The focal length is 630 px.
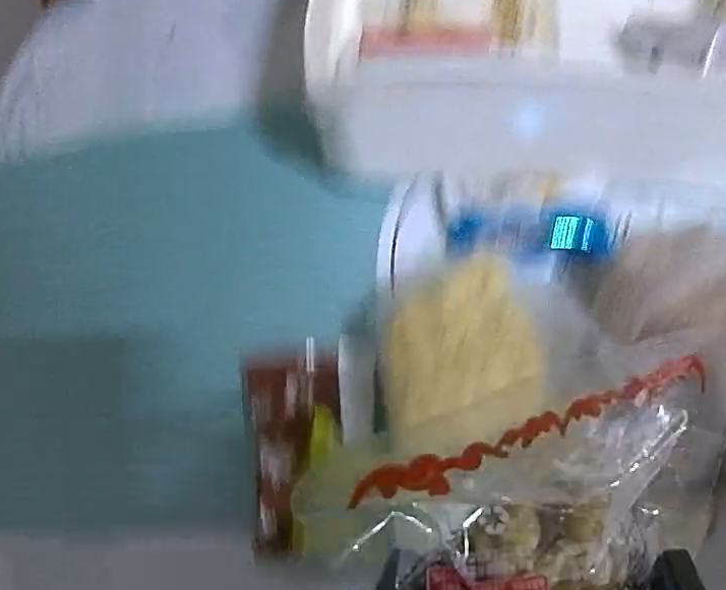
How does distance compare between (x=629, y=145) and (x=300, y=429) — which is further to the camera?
(x=629, y=145)

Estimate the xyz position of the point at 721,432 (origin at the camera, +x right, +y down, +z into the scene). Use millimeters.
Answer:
(124, 46, 189)

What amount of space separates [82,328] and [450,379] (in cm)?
17.7

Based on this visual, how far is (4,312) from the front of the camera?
283 millimetres

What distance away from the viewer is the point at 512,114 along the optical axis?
25.9cm

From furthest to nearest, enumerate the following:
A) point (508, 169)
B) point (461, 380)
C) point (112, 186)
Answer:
1. point (112, 186)
2. point (508, 169)
3. point (461, 380)

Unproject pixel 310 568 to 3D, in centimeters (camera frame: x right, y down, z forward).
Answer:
(-2.3, 9.8, 21.4)

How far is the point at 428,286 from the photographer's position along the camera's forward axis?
0.784 feet

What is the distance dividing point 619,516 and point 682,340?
13.3 centimetres

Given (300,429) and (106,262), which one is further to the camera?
(106,262)

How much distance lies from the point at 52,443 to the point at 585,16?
412 mm

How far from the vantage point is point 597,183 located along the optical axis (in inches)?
11.54

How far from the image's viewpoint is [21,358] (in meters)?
0.269

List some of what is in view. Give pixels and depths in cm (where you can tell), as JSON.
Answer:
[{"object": "yellow pack", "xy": [459, 343], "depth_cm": 21.5}, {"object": "white bin", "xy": [586, 129], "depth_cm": 26.5}, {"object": "clear snack bag", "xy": [525, 587]}]

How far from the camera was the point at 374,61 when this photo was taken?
0.770 feet

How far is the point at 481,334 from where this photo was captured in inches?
8.59

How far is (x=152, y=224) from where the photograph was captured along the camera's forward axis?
0.303m

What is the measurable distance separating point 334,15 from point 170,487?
248 mm
